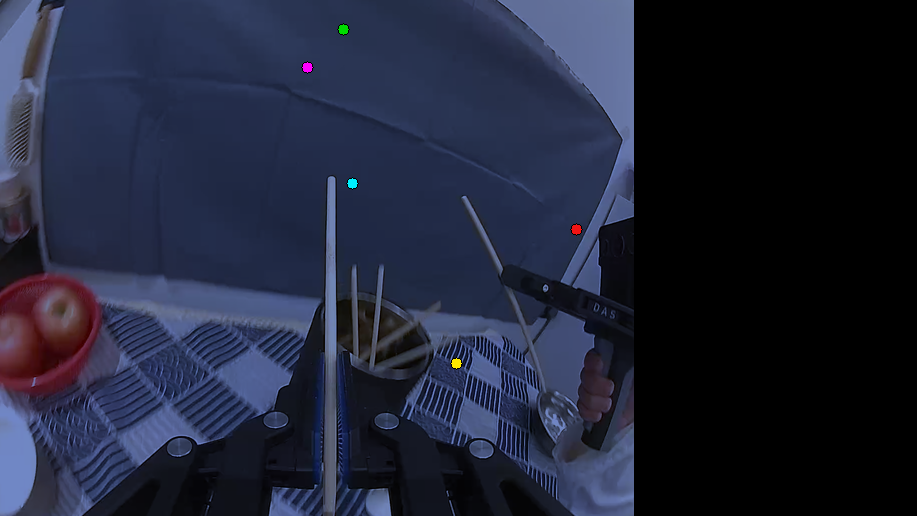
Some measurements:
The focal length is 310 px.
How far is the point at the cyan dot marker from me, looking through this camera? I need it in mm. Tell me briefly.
Somewhere near 435 millimeters.
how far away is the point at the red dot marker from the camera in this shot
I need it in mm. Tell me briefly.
Somewhere near 570 millimeters.
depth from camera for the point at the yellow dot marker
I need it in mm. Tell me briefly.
The camera is 486 millimeters from the point at the yellow dot marker.
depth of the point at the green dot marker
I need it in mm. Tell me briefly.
322 millimeters from the camera.
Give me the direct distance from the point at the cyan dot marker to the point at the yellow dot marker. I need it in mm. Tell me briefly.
I get 358 millimeters.
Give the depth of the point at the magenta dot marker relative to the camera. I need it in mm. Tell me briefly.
The point at the magenta dot marker sits about 342 millimeters away.
